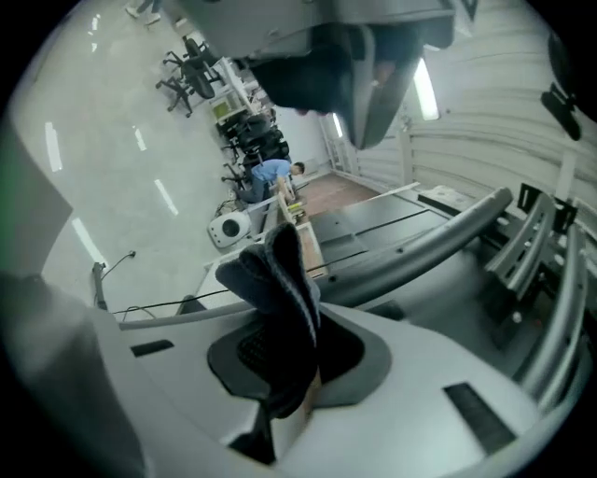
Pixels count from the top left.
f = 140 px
Prompt: What depth does the camera see pixel (412, 158) at (cm)?
Response: about 170 centimeters

Prompt: Along the viewing direction, how far away is pixel (429, 223) (cm)?
Response: about 34 centimeters

Prompt: Pixel (246, 172) — depth (cm)?
Response: about 209 centimeters

Prompt: the depth at pixel (178, 266) (cm)?
Response: about 83 centimeters

Prompt: What's the camera depth reading for pixel (362, 251) (cm)?
Response: about 33 centimeters

Prompt: pixel (347, 251) or pixel (254, 271) nearer to camera
Response: pixel (254, 271)

